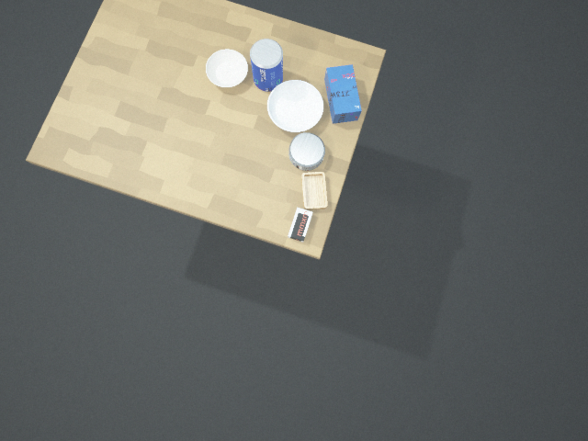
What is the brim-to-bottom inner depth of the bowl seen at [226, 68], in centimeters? 2
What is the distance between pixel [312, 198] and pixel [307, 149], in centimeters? 12
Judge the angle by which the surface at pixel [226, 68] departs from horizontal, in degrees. 0
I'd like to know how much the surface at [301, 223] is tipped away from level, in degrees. 0
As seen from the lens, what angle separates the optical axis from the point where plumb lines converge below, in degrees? 11
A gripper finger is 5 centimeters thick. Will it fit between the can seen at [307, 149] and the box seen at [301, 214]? Yes
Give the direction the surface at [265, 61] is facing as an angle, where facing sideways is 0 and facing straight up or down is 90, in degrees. 88
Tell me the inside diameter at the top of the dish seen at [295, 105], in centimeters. 13
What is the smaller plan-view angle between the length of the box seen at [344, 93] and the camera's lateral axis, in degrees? 81
